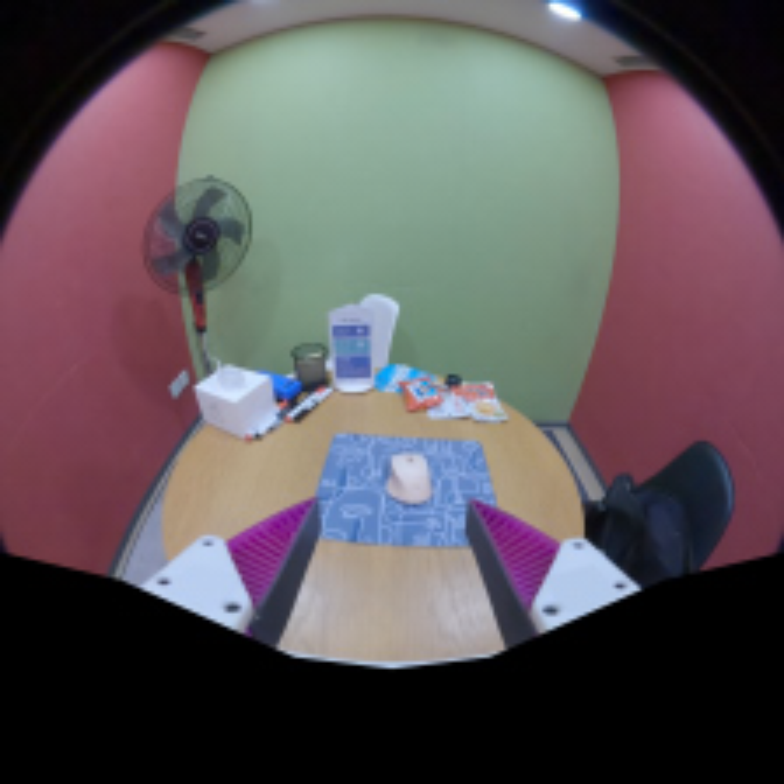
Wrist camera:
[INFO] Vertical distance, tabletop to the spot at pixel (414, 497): 1.8 cm
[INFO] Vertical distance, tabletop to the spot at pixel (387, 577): 0.0 cm
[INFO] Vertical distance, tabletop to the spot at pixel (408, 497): 1.8 cm
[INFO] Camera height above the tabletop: 40.4 cm
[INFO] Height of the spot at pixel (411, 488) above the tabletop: 3.0 cm
